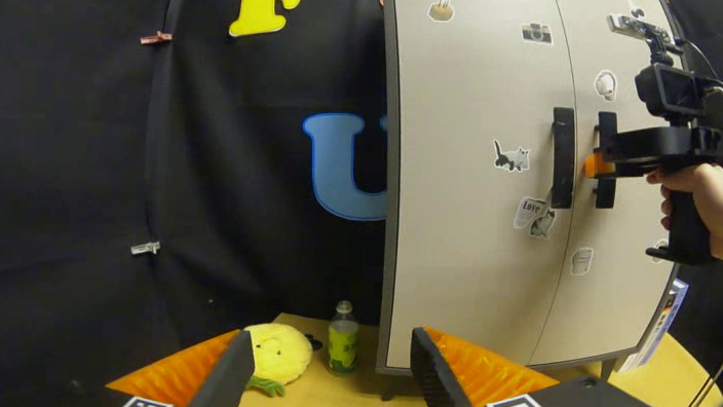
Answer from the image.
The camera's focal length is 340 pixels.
From the camera, how far is point (390, 72) in m? Just the number.
=> 0.394
From the camera, how far is point (460, 111) in m? Just the number.
=> 0.390
From the camera, how far is point (325, 332) in m? Just the number.
=> 0.866
From the camera, how far is point (236, 29) in m? Just the number.
=> 0.749
From the camera, how far is point (597, 66) in m? Just the number.
=> 0.335
